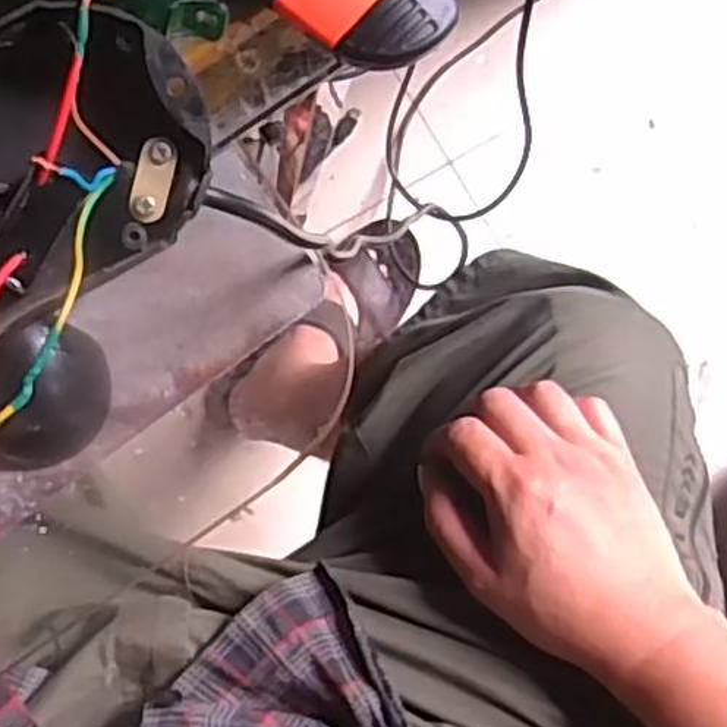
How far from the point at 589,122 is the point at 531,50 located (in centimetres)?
11.7

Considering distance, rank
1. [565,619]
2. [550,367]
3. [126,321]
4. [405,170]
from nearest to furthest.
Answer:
1. [126,321]
2. [565,619]
3. [550,367]
4. [405,170]

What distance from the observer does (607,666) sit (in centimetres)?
46.6

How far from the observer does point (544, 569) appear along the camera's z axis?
47.1 cm

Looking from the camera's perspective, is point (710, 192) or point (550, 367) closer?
point (550, 367)

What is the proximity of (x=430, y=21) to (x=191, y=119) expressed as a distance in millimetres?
79

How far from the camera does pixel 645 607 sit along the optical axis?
0.465m

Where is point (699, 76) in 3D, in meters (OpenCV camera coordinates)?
(0.427, -0.371, 1.213)

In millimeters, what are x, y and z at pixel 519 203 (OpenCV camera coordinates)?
(193, -204, 1172)

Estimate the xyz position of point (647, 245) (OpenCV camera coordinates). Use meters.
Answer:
(0.348, -0.151, 1.192)

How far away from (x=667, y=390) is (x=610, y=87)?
2.426ft

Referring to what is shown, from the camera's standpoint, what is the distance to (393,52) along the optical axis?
267 millimetres

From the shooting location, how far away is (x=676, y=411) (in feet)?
1.854

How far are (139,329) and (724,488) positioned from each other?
3.308ft

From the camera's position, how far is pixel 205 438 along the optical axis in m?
1.090

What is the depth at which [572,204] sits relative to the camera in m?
1.186

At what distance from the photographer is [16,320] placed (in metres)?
0.240

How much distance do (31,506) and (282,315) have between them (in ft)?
0.455

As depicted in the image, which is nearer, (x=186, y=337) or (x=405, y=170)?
(x=186, y=337)

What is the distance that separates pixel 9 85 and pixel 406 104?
93.6 centimetres

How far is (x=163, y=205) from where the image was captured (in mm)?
254

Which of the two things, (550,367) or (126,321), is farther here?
(550,367)

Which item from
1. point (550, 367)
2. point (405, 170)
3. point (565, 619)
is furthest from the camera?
point (405, 170)
